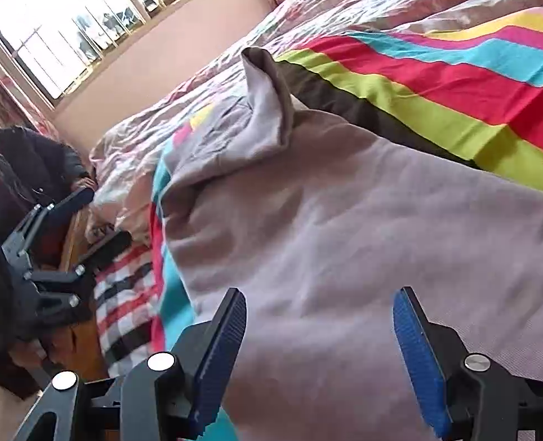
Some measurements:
| estimated depth of the surface at (109, 390) | 8 centimeters. |
| proximity winner the surface at (276, 15) vs the surface at (62, 299) | The surface at (62, 299). |
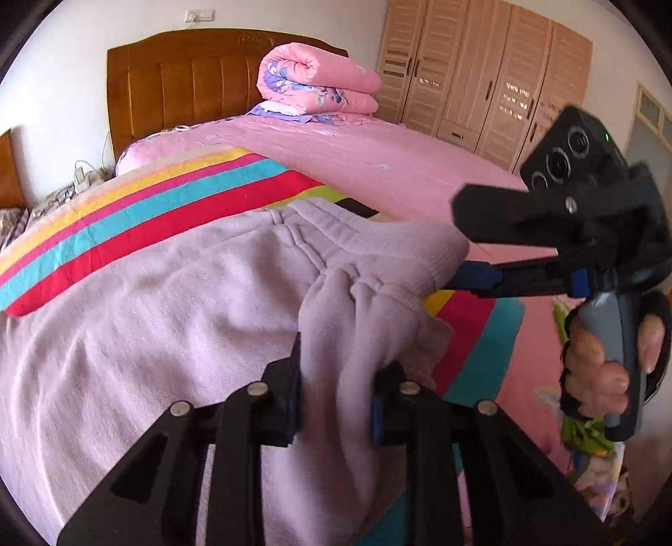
| estimated depth of the surface at (248, 190) | 28 centimeters. |
| proximity winner the surface at (294, 313) vs the surface at (372, 477) | The surface at (372, 477). |
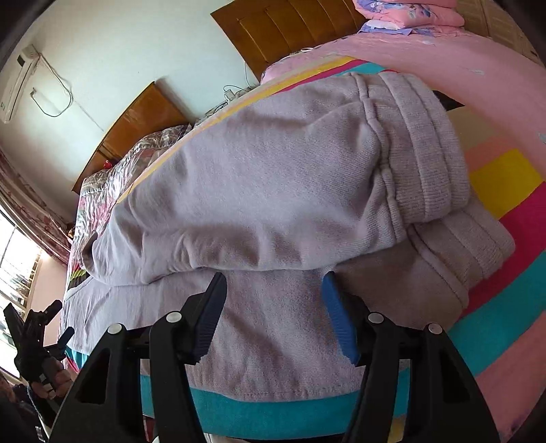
| estimated depth of the surface at (175, 337) | 6 centimeters. |
| proximity winner the surface at (307, 292) vs the surface at (278, 82) | The surface at (307, 292). |
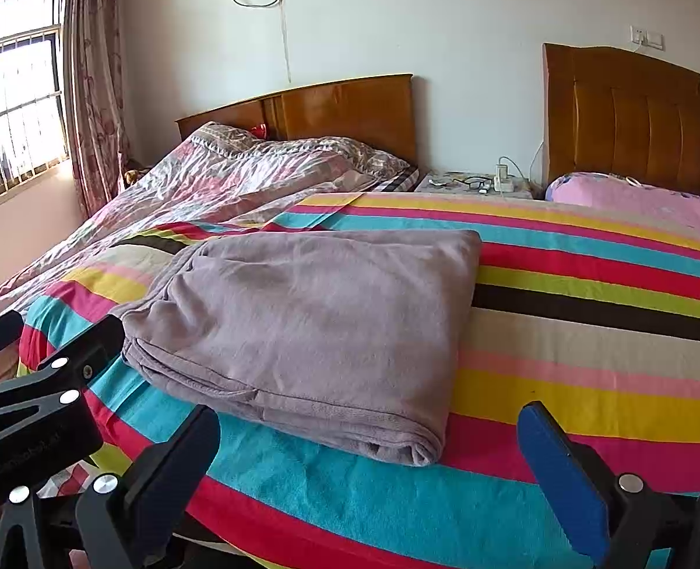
| estimated depth of the surface at (537, 21) | 111 centimeters. |
| proximity winner the surface at (316, 534) vs the surface at (407, 35) | The surface at (316, 534). |
